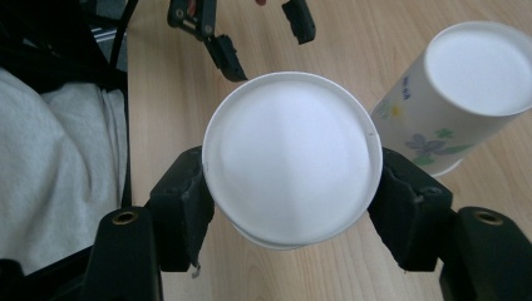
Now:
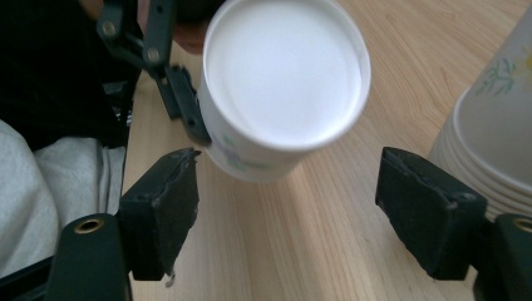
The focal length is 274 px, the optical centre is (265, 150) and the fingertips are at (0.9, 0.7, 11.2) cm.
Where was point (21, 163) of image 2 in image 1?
[43, 117]
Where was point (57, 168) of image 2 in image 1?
[70, 117]
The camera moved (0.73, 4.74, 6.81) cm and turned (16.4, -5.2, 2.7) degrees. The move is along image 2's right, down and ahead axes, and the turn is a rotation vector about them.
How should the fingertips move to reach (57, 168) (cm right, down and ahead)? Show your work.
In image 1: (70, 117)
Lens distortion: small
Corrected for the turn = (70, 117) rotated by (-16.4, 5.2, -2.7) degrees = (104, 204)
Shift in x = 104 - 57 = 47 px
Pixels from centre = 104 - 265 = -161 px
Depth = (focal length * move right - pixels from centre * move ahead) / shift = (274 * 0.73 - (-161) * 6.81) / 47 = (200.02 - (-1096.41)) / 47 = 1296.43 / 47 = 27.6 cm
Right of the camera: about -21.2 cm
Down from the camera: about 1.9 cm
Offset = (right, down, depth) - fingertips = (-21.2, 1.9, 27.6) - (0.9, 0.7, 11.2) = (-22.1, 1.2, 16.4) cm
Between the fingers? no
